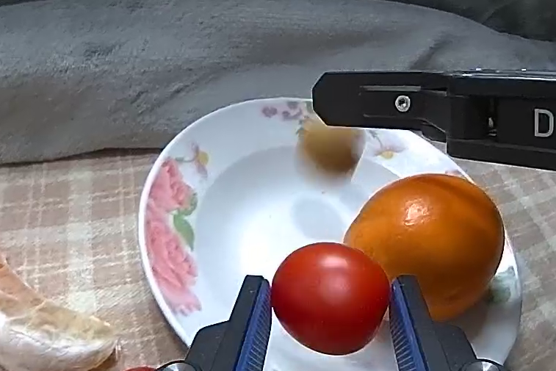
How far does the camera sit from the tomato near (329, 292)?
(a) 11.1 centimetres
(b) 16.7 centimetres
a
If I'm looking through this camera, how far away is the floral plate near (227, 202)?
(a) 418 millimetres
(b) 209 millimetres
b
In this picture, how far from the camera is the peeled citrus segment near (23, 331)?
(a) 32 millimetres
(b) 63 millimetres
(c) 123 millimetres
c
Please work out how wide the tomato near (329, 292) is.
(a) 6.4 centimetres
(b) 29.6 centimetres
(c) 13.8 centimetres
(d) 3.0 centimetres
d
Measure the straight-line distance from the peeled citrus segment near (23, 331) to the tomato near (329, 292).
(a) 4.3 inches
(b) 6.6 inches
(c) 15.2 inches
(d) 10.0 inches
a
